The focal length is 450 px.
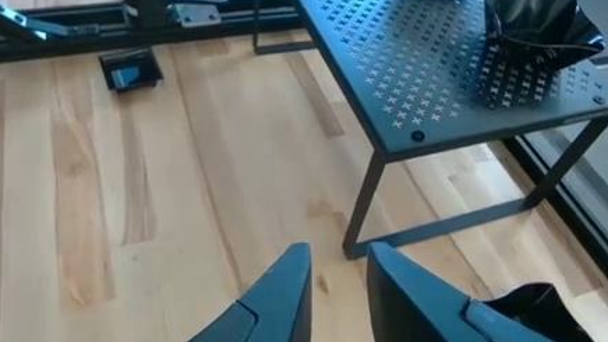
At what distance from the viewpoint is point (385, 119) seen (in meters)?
0.321

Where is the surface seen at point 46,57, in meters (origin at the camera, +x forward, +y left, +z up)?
(0.544, 0.307, 0.134)

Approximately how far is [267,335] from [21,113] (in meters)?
0.524

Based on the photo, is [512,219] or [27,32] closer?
[512,219]

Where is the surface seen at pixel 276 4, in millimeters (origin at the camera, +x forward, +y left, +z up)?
(636, 37, 229)

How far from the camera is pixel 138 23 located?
0.562 metres

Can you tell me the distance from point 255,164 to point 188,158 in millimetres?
70

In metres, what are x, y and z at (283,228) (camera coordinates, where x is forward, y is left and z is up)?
(0.432, 0.019, -0.055)

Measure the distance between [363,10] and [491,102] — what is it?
141mm

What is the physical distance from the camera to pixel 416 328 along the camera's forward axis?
2.89 inches

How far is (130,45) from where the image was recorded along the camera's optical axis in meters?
0.569

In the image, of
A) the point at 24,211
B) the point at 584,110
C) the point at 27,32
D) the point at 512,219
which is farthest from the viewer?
the point at 27,32

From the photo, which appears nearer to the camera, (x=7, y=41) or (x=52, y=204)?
(x=52, y=204)

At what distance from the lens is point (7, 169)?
1.440 feet

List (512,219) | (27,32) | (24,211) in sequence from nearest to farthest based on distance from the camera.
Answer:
(24,211)
(512,219)
(27,32)

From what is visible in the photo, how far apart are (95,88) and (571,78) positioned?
1.584 feet

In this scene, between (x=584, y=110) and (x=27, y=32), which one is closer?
(x=584, y=110)

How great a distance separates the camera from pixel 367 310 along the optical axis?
389 mm

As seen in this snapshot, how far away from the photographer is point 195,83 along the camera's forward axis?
0.545 m

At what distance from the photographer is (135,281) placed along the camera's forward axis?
382mm

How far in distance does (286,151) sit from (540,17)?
0.271 m

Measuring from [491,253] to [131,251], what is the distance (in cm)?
34.0

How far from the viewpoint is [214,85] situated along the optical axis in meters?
0.547
